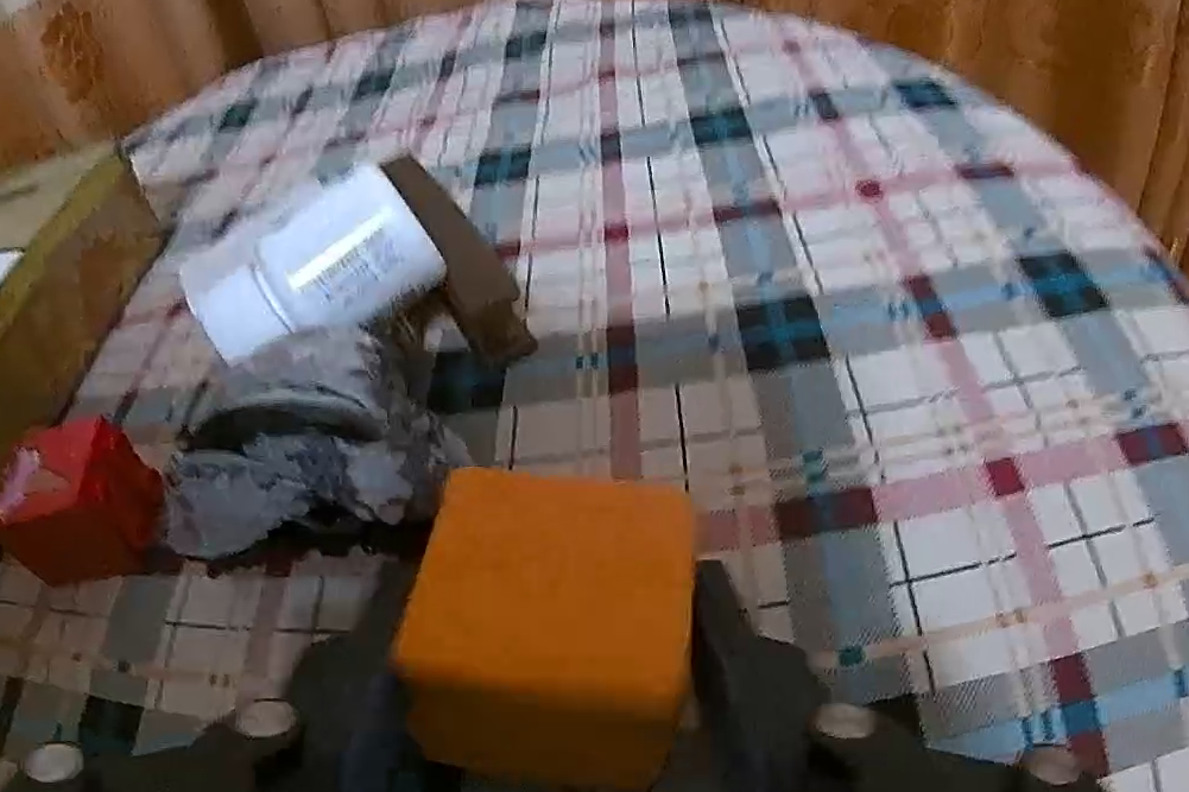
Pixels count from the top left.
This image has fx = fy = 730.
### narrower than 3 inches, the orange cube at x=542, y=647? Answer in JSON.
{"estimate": true}

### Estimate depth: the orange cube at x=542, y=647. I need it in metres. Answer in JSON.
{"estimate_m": 0.092}

